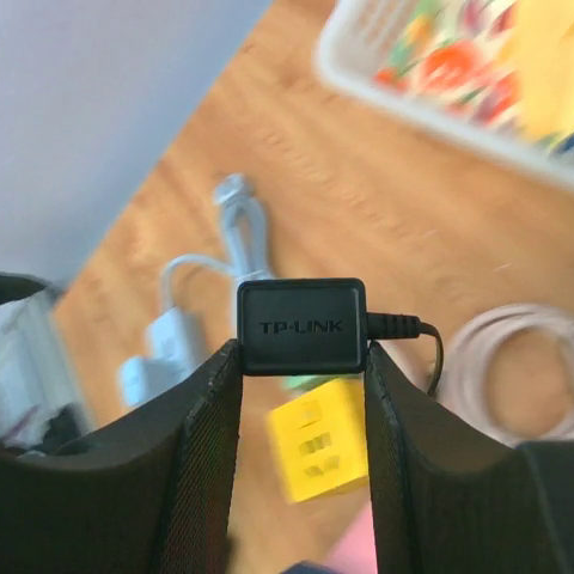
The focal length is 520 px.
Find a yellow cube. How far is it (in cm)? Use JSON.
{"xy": [317, 423], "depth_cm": 31.4}
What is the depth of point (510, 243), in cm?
36.8
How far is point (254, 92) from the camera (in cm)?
56.9
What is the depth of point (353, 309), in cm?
13.6
